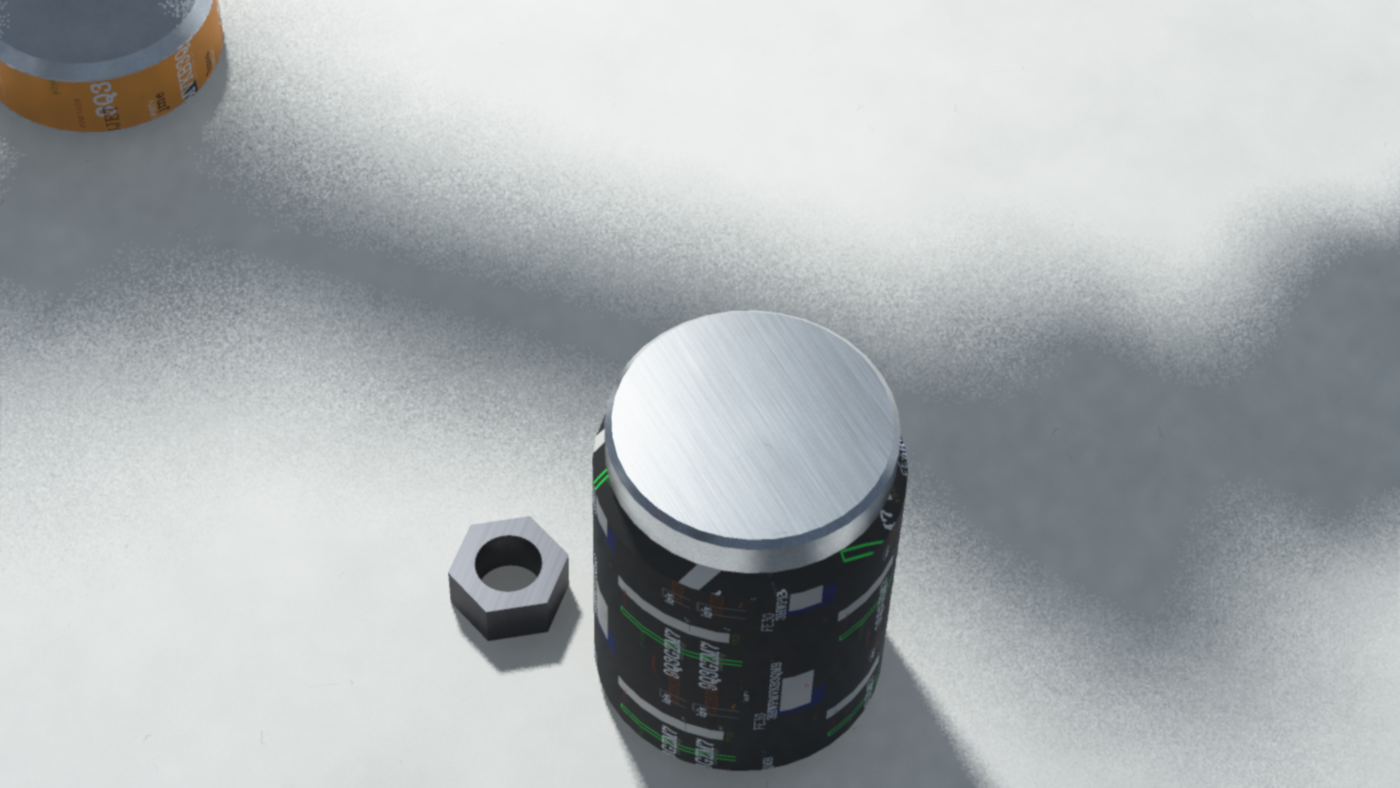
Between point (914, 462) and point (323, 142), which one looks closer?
point (914, 462)

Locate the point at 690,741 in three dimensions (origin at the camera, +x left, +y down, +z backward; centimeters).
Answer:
(0.3, 10.1, -82.9)

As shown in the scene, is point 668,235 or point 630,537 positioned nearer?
point 630,537

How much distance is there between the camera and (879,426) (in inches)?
30.43

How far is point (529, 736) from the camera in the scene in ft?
2.789

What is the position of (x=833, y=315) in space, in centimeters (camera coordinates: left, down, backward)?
(-4.4, -2.6, -94.9)

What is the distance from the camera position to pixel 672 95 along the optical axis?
1.006 metres

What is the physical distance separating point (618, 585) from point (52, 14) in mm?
325

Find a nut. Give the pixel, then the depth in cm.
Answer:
[502,551], 87.9 cm

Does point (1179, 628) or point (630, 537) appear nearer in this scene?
point (630, 537)

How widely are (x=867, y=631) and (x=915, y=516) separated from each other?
9.9cm

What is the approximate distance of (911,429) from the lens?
921 millimetres

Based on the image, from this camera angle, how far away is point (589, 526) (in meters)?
0.896

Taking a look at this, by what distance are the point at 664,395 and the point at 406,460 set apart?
0.157 meters

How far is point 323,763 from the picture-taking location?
0.843 metres

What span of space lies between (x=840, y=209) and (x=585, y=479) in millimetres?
142

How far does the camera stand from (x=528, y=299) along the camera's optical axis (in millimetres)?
949

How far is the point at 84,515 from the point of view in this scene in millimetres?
894
